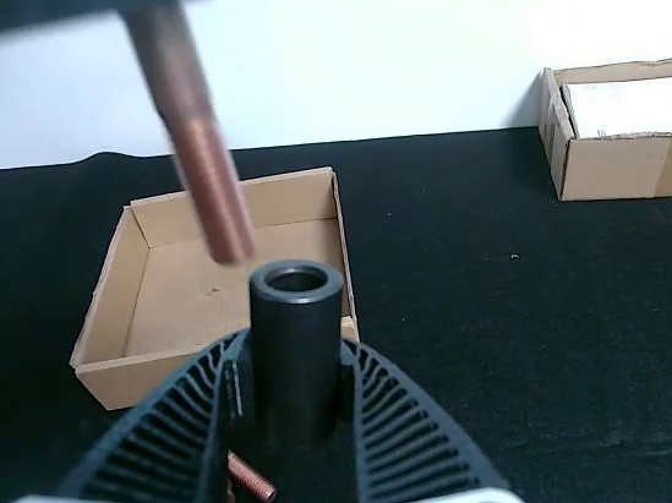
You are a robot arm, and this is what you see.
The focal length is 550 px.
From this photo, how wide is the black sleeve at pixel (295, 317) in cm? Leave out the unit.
1.8
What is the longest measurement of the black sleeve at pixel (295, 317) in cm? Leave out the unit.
4.0
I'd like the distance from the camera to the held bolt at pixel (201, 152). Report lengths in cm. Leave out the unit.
9.2
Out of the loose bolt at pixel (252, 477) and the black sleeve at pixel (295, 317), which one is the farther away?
loose bolt
